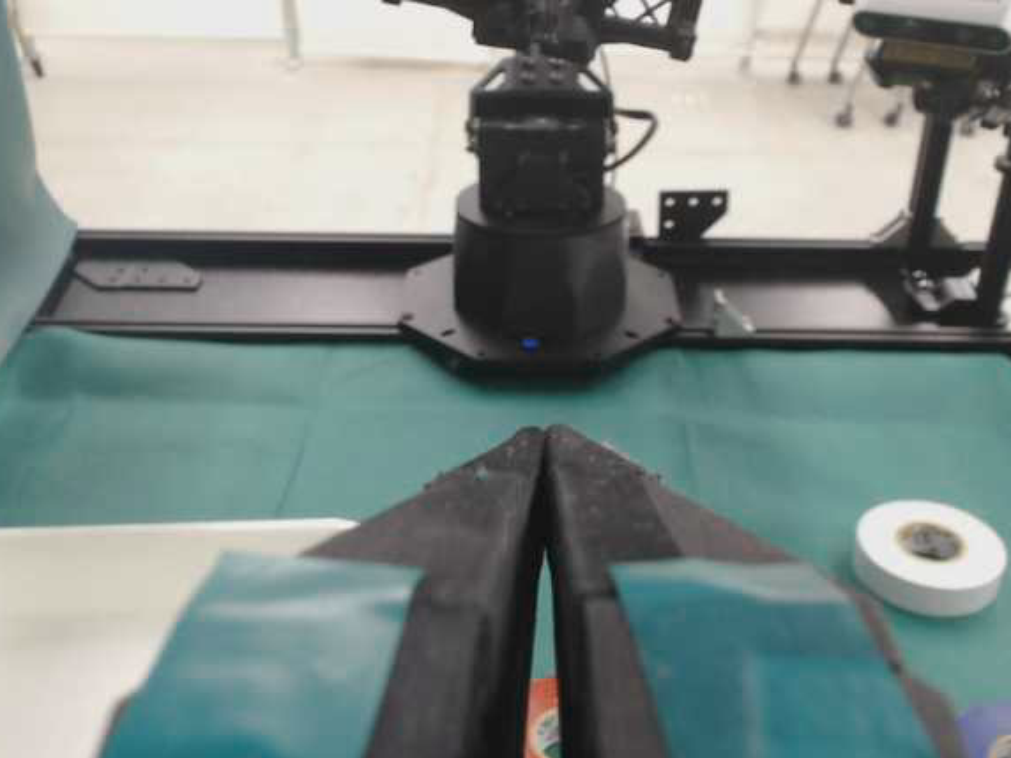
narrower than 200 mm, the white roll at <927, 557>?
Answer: Yep
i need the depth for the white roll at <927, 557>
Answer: It's roughly 23.8 in from the lens.
